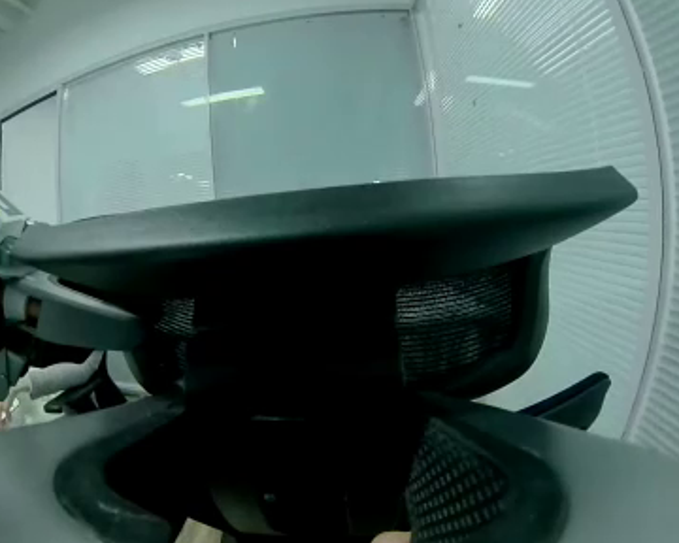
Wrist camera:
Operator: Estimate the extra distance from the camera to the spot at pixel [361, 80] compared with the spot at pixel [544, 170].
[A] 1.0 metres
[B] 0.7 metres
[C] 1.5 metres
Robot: B
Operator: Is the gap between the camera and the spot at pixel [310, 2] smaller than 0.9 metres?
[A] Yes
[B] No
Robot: B
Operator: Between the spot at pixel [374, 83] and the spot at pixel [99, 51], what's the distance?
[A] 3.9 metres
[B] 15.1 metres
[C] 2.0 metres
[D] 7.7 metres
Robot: C
